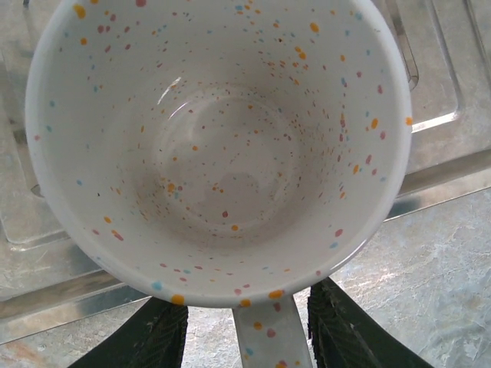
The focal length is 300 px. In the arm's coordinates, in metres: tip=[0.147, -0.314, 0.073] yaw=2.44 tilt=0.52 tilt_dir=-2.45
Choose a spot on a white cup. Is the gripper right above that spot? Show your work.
White cup: pixel (215, 138)
Where the gripper would land: (248, 288)
Error right in the image: about -0.011 m
Error up in the image: about 0.059 m
Image right, in the arm's axes = (cos(yaw), sin(yaw)) = (cos(2.44), sin(2.44)) = (-0.764, 0.645)
Image up, in the arm's axes = (-sin(yaw), cos(yaw)) = (-0.645, -0.764)
Move = error right * image right + error up * image up = -0.011 * (-0.764, 0.645) + 0.059 * (-0.645, -0.764) = (-0.030, -0.052) m
Target = tip + move = (0.147, -0.314) + (-0.030, -0.052) = (0.117, -0.366) m
Distance to move = sqrt((-0.030)^2 + (-0.052)^2) = 0.060 m
Lined up (within 0.02 m)? 0.060 >= 0.02, so no
